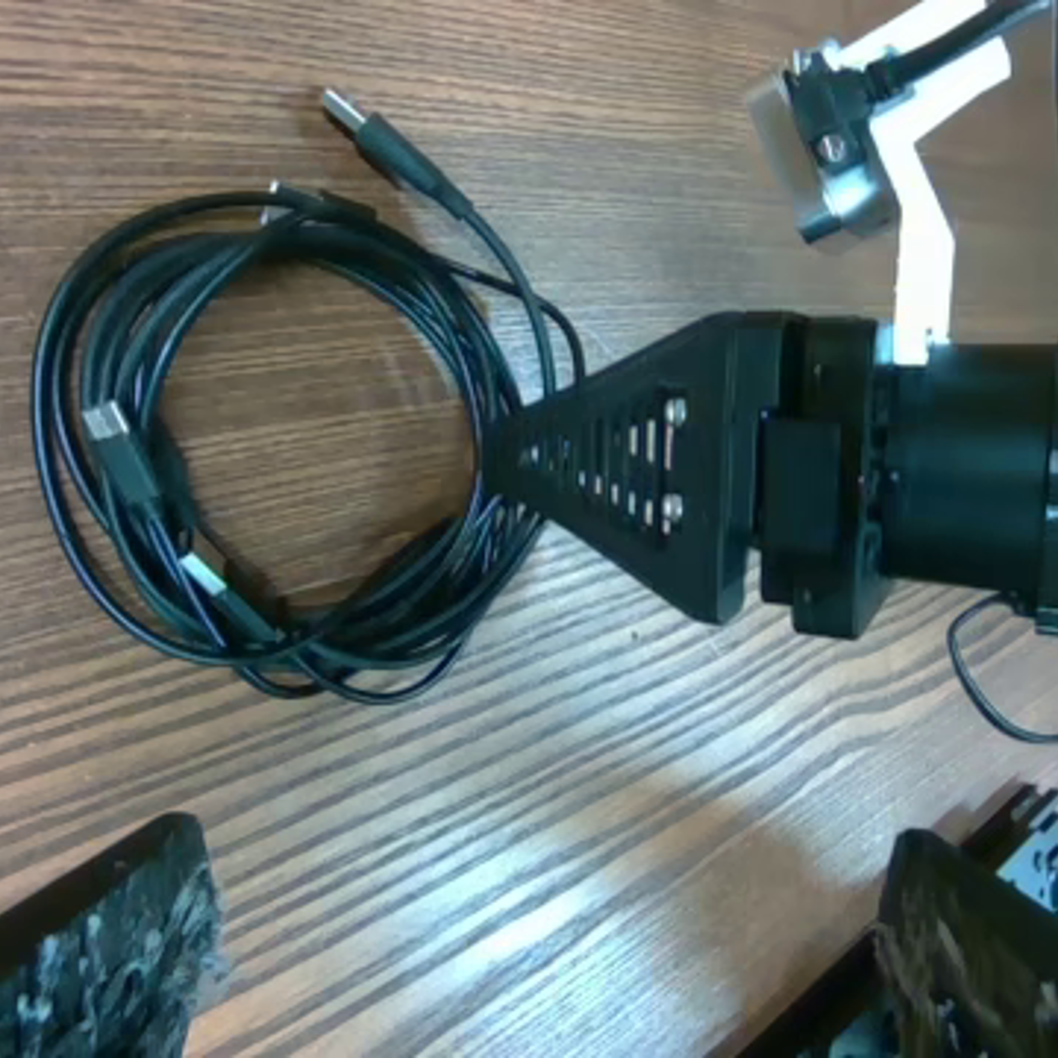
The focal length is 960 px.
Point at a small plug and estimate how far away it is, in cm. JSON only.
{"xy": [386, 148], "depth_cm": 26.4}
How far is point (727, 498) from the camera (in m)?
0.197
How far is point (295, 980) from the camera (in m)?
0.254
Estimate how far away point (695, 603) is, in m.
0.205
